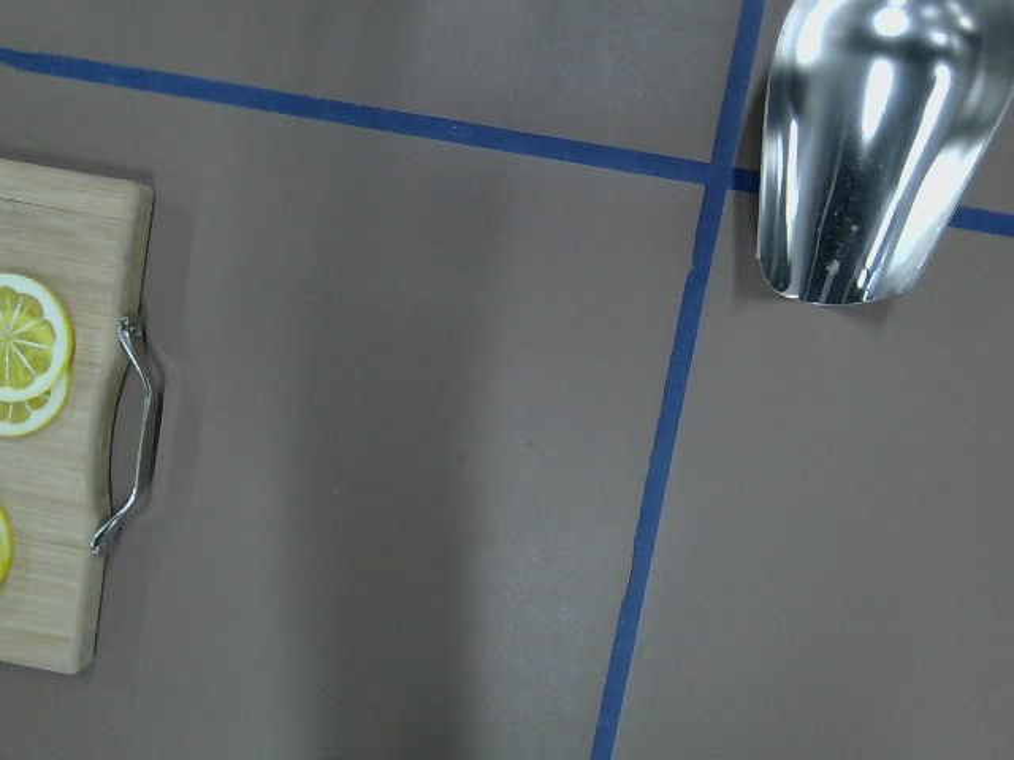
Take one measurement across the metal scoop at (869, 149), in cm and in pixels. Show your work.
Actual size ≈ 8.9 cm
Edges: (764, 145), (981, 154)
Size in pixels = √((981 - 764)² + (154 - 145)²) = 217 px
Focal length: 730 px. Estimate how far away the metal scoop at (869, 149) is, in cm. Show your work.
Distance = focal length × actual size / size in pixels = 730 × 8.9 / 217 = 29.9 cm
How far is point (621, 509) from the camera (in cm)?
34.4
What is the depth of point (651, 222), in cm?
33.3
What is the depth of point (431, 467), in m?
0.347
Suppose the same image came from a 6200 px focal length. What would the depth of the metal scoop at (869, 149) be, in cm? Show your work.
Distance = focal length × actual size / size in pixels = 6200 × 8.9 / 217 = 254.3 cm
